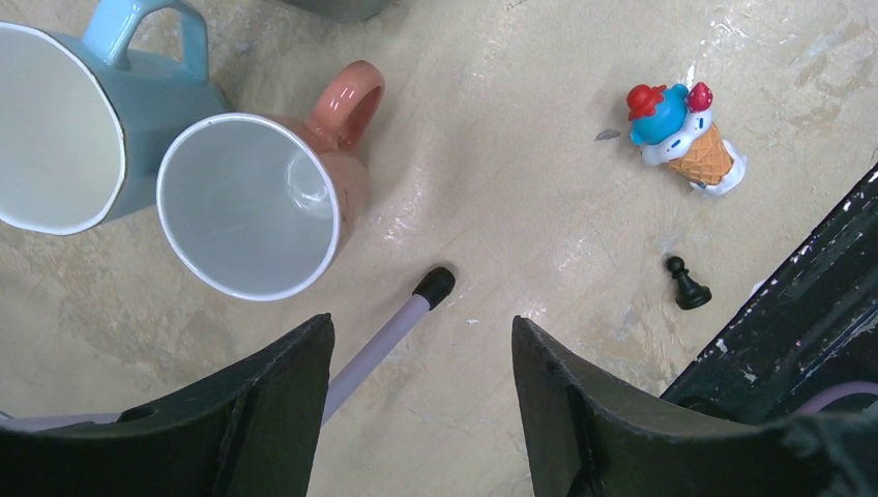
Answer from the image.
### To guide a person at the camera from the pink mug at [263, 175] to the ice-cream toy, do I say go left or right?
right

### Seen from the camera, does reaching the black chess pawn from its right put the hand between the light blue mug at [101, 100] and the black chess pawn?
no

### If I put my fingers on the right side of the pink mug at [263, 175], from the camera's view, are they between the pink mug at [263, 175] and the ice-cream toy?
yes

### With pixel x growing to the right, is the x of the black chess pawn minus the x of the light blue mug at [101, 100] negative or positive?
positive

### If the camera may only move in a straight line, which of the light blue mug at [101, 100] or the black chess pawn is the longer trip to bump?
the black chess pawn

